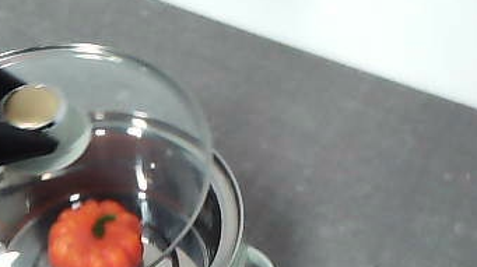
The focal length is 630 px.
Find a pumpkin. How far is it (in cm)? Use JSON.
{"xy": [94, 245], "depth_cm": 51.7}
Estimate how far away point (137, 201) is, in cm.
59.0
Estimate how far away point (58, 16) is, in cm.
89.8
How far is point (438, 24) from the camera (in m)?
0.74
